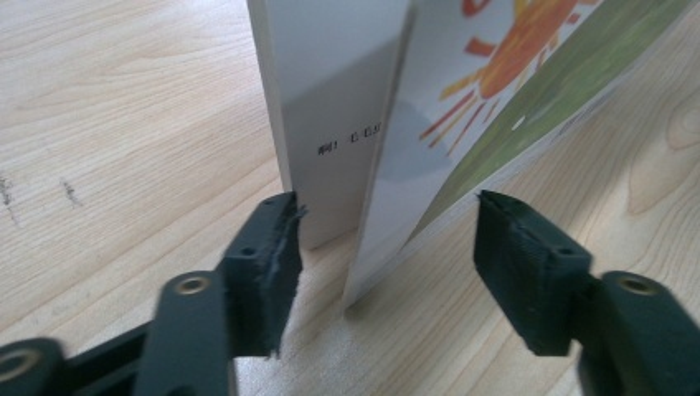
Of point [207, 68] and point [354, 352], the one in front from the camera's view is point [354, 352].
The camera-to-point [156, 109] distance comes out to 18 centimetres.
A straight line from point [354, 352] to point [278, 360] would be 3 centimetres long.
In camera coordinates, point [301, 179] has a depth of 10 centimetres.
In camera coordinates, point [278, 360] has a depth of 12 centimetres.
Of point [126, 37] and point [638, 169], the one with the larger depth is point [126, 37].
